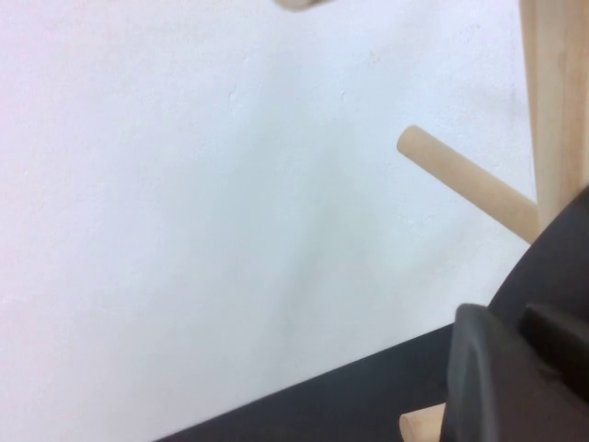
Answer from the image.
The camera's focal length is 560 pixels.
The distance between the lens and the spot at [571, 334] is 9.6 cm.
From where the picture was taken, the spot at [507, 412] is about 7.2 cm away.
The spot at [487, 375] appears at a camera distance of 8.4 cm.
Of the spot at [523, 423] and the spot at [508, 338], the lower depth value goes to the spot at [523, 423].
